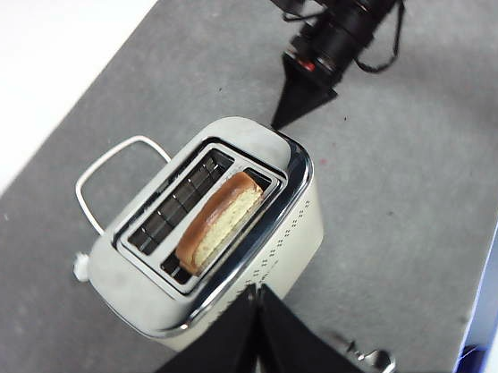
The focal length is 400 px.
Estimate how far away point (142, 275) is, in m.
0.396
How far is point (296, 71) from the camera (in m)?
0.478
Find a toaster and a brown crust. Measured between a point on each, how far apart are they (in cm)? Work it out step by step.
Toaster: at (136, 273), depth ≈ 39.9 cm
Brown crust: at (241, 182), depth ≈ 37.5 cm
Gap in the image plane ≈ 13.6 cm
Depth gap = 39.9 − 37.5 = 2.4 cm
Straight-line distance = √(gap in the image plane² + depth gap²) = √(13.6² + 2.4²) = 13.8 cm
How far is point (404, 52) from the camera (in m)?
0.704
